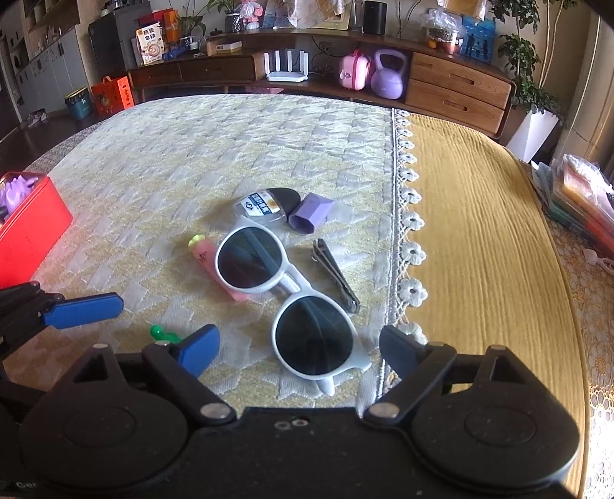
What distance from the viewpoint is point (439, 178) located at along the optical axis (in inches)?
10.48

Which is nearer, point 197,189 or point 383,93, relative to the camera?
point 197,189

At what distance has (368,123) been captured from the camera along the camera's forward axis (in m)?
0.340

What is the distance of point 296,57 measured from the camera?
4.483 feet

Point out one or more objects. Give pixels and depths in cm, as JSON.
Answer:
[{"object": "long wooden sideboard", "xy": [383, 73], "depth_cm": 114.4}]

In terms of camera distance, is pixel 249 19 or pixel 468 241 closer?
pixel 468 241

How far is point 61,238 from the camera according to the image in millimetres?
221

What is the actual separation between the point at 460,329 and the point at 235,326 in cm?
14.5

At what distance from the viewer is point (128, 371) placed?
75mm

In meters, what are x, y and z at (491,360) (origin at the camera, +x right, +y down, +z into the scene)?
(0.059, 0.031, 0.071)

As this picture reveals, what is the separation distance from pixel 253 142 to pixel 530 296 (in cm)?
31.9

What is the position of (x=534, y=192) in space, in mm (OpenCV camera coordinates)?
(291, -86, 261)

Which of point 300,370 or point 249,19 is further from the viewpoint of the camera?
point 249,19

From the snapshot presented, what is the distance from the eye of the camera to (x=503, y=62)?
933 mm

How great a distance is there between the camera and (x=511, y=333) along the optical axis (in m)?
0.159

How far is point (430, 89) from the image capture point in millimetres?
1079

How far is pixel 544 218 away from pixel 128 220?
43.8cm

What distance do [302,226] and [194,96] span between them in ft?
1.237
